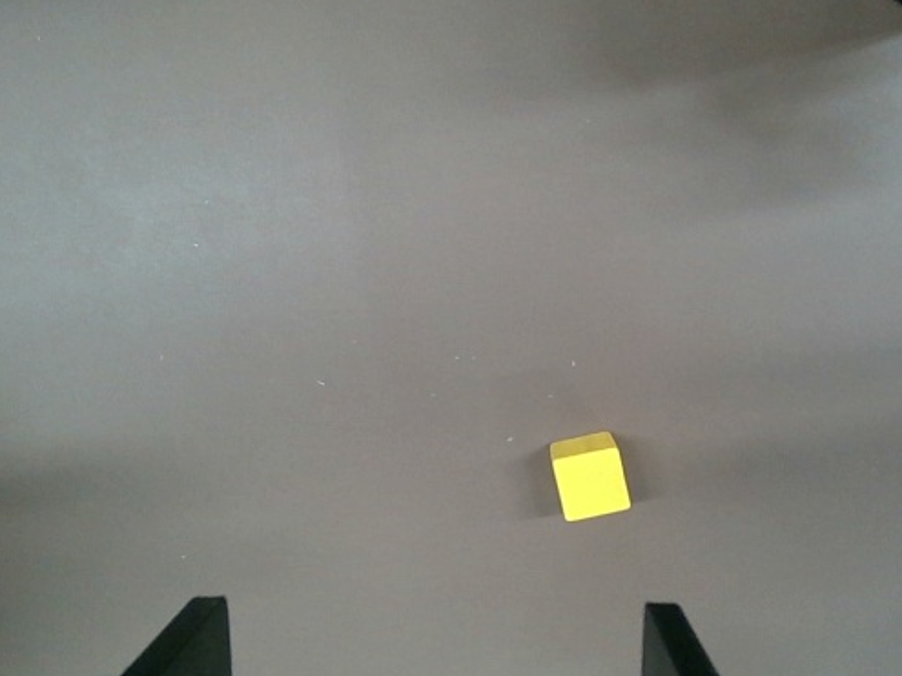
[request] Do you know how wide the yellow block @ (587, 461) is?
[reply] Something like 49 mm.
